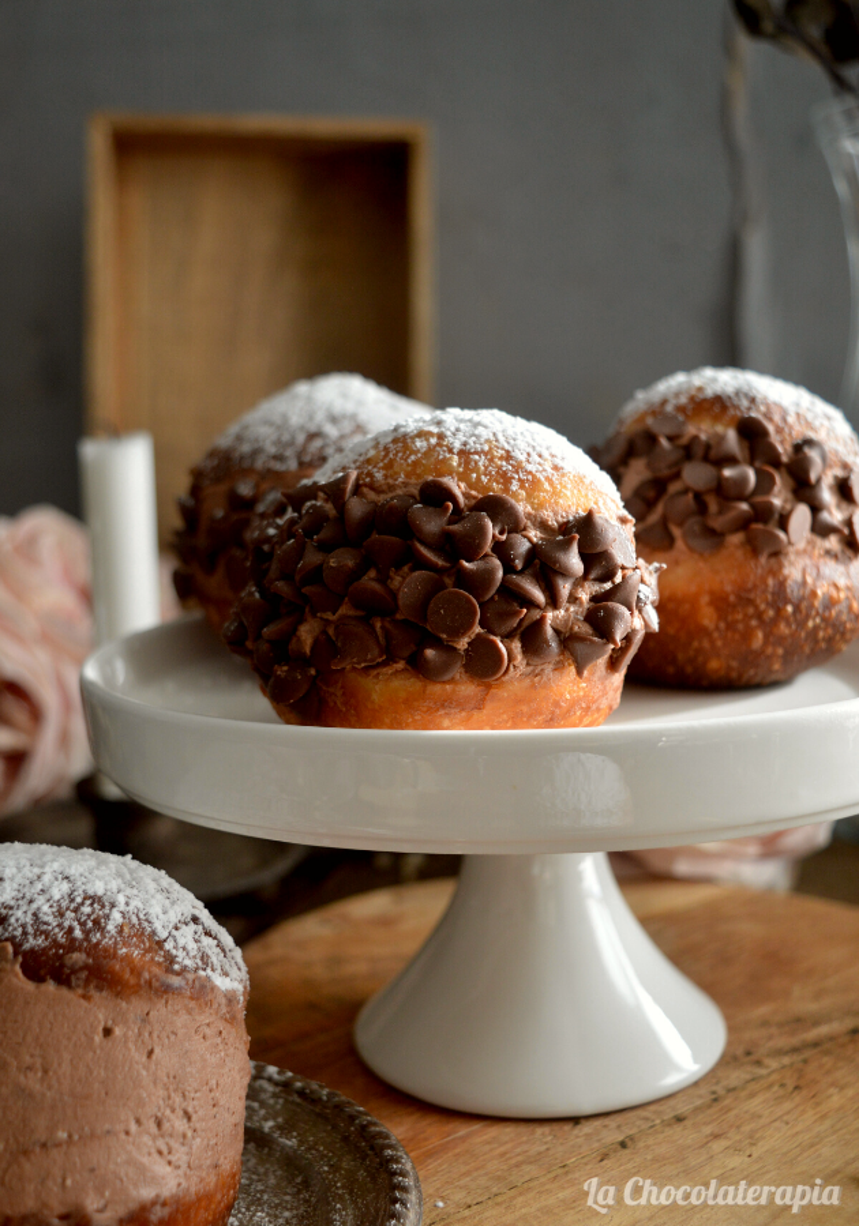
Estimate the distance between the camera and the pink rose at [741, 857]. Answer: 0.561 m
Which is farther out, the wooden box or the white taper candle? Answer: the wooden box
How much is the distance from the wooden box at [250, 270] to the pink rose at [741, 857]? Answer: 0.324 m
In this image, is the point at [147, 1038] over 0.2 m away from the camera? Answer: yes
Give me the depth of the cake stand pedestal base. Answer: 0.409 m
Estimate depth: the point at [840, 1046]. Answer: 0.413 m
